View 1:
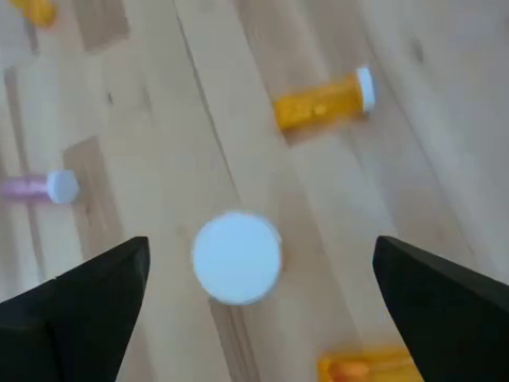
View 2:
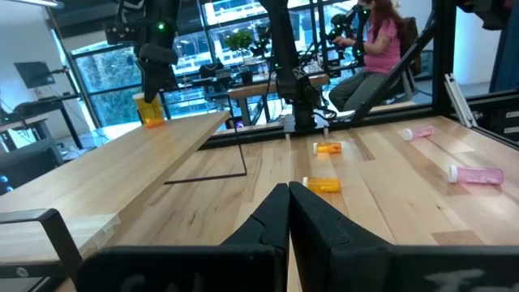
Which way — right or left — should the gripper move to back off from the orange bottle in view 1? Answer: left
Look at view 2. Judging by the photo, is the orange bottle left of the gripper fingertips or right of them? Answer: left
